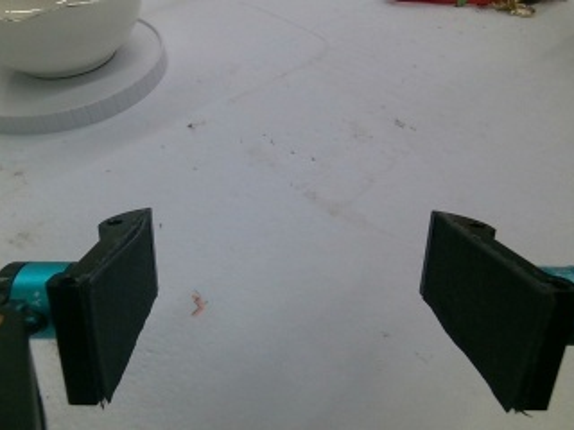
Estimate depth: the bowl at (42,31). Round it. The bowl at (42,31) sits about 9 in away.
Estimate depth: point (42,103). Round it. Point (42,103) sits about 10 in away.
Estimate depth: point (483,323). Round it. Point (483,323) sits about 3 in away.
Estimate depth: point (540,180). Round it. Point (540,180) sits about 10 in away.
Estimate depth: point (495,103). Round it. Point (495,103) sits about 12 in away.
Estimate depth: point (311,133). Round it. Point (311,133) sits about 11 in away.
